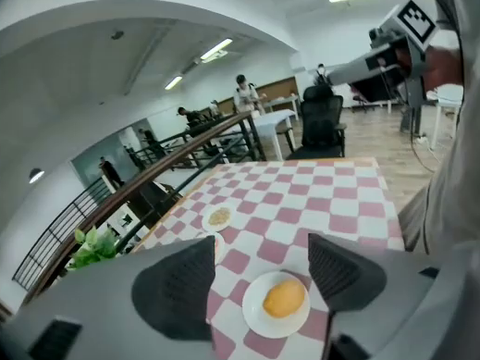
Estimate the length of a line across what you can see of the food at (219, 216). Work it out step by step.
Physical size ~ 9.5 cm
Edges: (209, 223), (229, 211)
Apparent size = sqrt((229 - 209)**2 + (223 - 211)**2) = 23 px
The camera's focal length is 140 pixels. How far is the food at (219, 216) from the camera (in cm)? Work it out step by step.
Distance = focal length * physical size / apparent size = 140 * 9.5 / 23 = 57.8 cm
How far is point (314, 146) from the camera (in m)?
1.611
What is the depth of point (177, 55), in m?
3.181
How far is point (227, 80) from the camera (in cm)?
482.4
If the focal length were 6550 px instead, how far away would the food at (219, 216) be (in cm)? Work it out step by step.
Distance = focal length * physical size / apparent size = 6550 * 9.5 / 23 = 2705.4 cm
